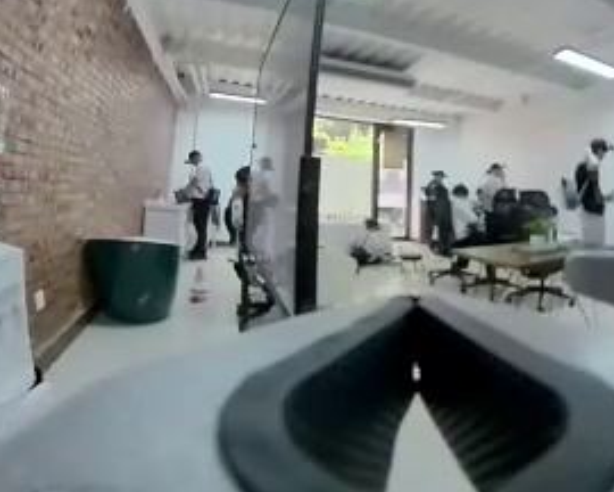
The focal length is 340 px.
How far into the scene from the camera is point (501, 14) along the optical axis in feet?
6.874

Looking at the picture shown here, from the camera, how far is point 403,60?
336.7cm

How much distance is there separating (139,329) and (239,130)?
264.4 cm

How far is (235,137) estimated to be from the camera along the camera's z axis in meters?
4.126

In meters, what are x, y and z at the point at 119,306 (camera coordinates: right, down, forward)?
(-1.211, 0.433, 2.287)

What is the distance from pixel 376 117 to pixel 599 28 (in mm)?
2753

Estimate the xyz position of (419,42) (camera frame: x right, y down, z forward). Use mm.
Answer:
(987, -1838, 2615)

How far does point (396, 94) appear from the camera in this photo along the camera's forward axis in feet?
12.212

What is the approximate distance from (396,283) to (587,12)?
10.623 ft

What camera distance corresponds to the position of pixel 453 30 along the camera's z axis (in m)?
2.558

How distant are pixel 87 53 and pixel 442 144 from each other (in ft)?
12.782

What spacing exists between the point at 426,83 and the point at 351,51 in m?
1.060

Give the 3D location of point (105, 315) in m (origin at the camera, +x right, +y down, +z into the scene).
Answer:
(-1.370, 0.526, 2.396)

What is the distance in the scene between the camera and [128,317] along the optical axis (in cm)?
235.8

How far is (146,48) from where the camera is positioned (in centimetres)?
265.6

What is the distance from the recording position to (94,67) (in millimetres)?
1800

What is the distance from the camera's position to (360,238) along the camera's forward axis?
451.5 centimetres
